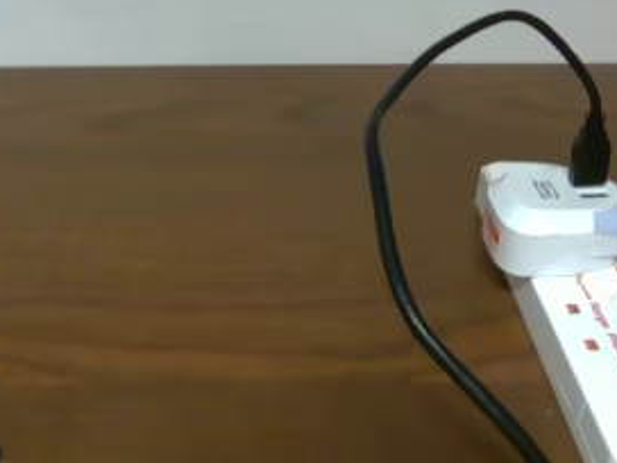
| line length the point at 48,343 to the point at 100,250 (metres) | 0.073 |
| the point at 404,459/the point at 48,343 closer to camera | point at 404,459 |
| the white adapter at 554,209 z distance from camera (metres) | 0.339 |
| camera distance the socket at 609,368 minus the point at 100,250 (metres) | -0.101 |
